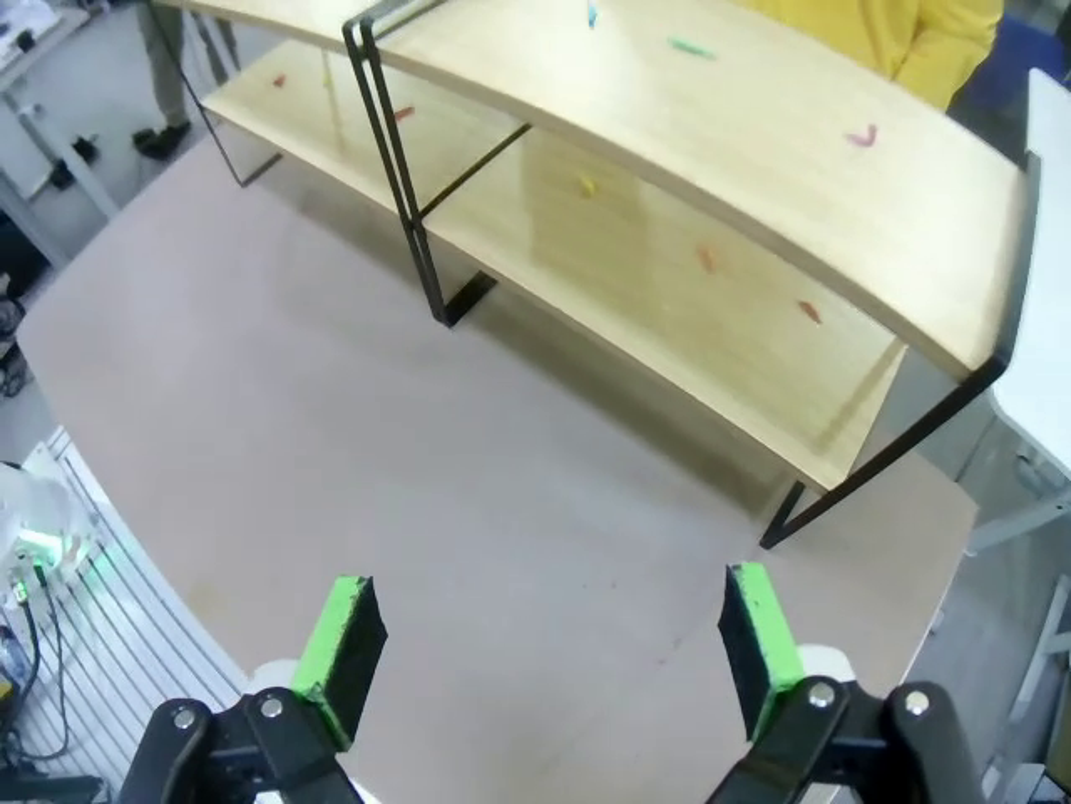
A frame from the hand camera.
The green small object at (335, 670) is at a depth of 105 mm.
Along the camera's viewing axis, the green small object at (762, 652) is 98 mm out.
